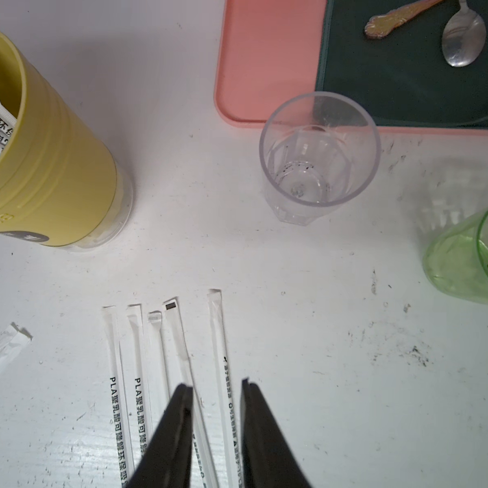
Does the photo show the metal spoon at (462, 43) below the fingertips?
No
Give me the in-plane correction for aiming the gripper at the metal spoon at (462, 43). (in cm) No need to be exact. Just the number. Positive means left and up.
(-25, +13)
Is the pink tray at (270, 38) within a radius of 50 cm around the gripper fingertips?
Yes
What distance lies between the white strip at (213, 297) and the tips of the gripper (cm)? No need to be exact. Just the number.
17
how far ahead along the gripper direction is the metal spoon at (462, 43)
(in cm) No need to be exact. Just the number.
27
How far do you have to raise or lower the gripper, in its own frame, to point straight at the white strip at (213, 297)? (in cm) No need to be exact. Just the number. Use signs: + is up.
-8
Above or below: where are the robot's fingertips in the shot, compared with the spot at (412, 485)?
Above
